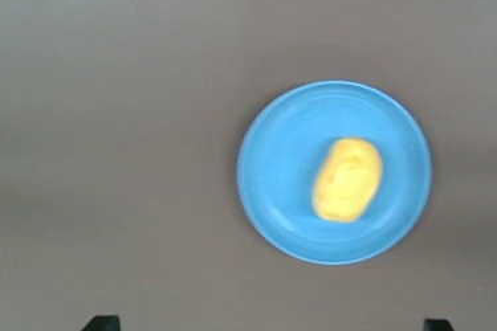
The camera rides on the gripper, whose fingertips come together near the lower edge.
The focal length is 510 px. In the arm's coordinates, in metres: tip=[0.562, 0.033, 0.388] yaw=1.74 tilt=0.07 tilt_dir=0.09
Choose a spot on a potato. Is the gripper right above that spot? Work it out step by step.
Potato: pixel (347, 180)
Spot straight below the gripper: (298, 133)
Gap right in the image ~ 0.048 m
Gap up in the image ~ -0.040 m
Image right, in the arm's axes = (cos(yaw), sin(yaw)) = (cos(1.74), sin(1.74)) = (-0.168, 0.986)
Image up, in the arm's axes = (-sin(yaw), cos(yaw)) = (-0.986, -0.168)
Move = gap right * image right + gap up * image up = 0.048 * (-0.168, 0.986) + (-0.040) * (-0.986, -0.168) = (0.031, 0.054) m
Goal = tip + move = (0.562, 0.033) + (0.031, 0.054) = (0.593, 0.087) m
Length of the move = sqrt(0.031**2 + 0.054**2) = 0.062 m
Lined up (within 0.02 m)? 0.062 >= 0.02, so no
